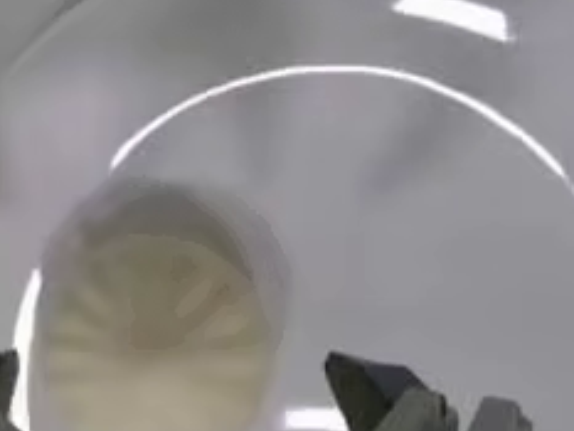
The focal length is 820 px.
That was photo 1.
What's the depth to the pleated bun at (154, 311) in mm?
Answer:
247 mm
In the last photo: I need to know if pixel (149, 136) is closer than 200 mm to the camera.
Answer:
No
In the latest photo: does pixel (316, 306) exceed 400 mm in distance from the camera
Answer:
No
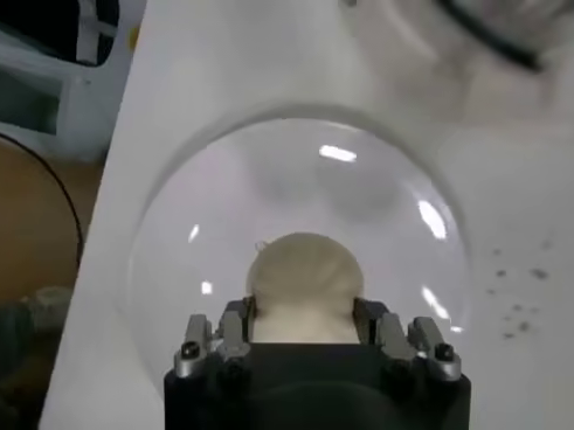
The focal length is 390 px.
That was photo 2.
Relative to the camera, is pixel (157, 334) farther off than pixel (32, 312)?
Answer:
No
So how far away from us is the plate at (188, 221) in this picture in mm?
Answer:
352 mm
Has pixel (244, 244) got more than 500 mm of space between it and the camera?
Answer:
No
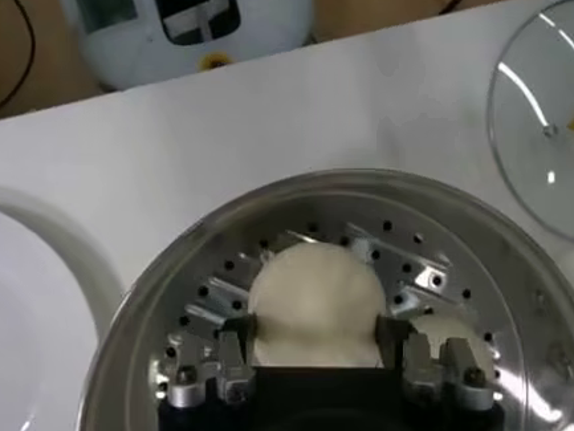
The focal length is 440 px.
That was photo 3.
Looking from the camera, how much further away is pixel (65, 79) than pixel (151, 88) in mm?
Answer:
733 mm
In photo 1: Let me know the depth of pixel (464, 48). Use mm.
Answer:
297 mm
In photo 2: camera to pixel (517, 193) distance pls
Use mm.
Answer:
386 mm
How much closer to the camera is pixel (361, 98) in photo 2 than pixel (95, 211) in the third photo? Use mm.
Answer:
59 mm
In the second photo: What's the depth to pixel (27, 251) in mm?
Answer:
1111 mm
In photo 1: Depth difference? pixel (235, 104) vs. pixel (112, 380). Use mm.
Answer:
49 mm
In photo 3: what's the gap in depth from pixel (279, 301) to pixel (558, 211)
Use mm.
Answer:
259 mm
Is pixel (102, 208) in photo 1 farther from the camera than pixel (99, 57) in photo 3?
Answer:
No
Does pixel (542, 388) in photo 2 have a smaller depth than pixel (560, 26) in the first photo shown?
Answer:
No
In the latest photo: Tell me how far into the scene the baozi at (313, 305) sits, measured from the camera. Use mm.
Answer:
228 mm
